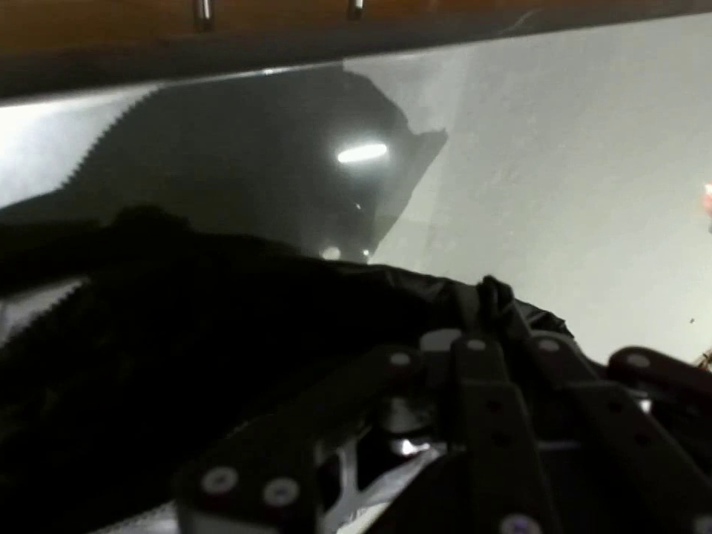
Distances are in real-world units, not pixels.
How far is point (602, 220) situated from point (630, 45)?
18.6 cm

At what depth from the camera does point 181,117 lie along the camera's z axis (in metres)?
0.198

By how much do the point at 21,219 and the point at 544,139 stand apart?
28.9 cm

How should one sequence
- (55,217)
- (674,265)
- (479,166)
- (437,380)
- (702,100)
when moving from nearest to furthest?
(437,380)
(55,217)
(479,166)
(702,100)
(674,265)

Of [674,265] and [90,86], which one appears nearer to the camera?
[90,86]

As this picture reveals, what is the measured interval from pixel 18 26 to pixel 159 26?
6.1 centimetres

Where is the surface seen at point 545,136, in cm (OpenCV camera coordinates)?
(12.3, -8.4, 34.5)

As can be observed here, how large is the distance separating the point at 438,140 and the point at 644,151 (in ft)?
0.854

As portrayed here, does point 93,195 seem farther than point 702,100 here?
No

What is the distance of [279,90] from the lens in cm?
21.3

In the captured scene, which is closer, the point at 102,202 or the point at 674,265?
the point at 102,202

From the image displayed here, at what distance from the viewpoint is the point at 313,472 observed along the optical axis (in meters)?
0.091

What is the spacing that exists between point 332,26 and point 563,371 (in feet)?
0.614

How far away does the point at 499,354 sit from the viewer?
0.123 metres

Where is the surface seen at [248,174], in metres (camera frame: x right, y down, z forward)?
(-0.044, -0.038, 0.229)

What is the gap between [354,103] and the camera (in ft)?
0.779

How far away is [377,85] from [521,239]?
21.9cm

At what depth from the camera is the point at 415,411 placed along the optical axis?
120 mm

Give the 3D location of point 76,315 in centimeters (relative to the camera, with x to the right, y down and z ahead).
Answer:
(-10.2, 1.8, 20.5)

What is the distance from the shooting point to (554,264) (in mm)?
482

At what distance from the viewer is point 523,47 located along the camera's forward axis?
11.03 inches

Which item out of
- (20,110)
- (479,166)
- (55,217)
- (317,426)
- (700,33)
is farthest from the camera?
(700,33)

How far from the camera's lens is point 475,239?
1.220 feet
